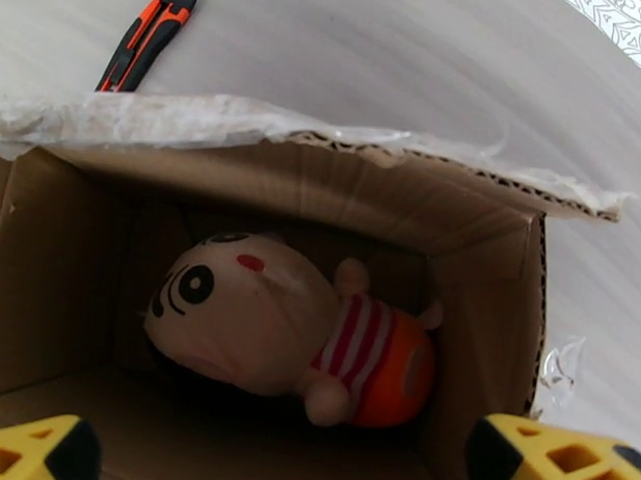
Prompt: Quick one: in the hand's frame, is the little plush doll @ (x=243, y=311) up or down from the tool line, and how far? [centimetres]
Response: down 5cm

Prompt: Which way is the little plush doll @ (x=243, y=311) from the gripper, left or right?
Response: left

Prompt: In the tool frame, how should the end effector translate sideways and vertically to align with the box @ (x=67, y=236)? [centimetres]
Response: left 13cm / down 2cm

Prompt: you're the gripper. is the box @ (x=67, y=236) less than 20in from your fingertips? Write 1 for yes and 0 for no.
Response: 1

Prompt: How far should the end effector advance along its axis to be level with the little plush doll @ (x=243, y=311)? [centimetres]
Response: 11cm

